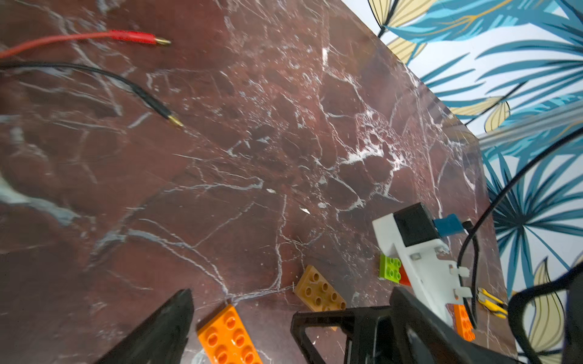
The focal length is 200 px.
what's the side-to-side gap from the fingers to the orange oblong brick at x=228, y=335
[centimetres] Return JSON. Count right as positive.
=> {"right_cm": -5.1}
